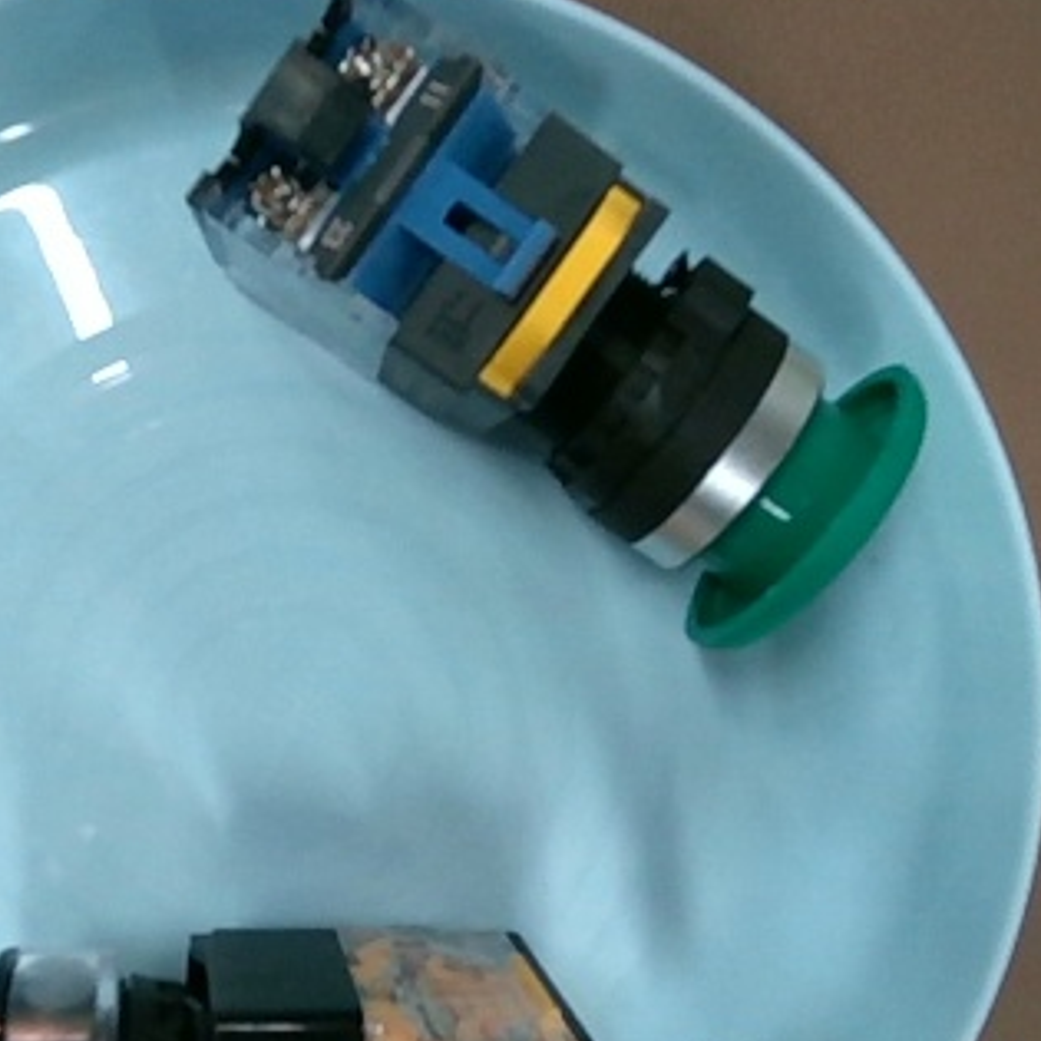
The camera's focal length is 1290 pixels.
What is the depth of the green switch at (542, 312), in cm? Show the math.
Physical size ~ 7.7 cm
Endpoints: (255, 96), (857, 548)
Size in pixels = sqrt((857 - 255)**2 + (548 - 96)**2) = 753 px
Depth = focal length * physical size / size in pixels = 1290 * 7.7 / 753 = 13.2 cm
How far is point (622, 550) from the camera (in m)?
0.168
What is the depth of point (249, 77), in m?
0.155
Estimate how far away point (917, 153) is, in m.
0.166
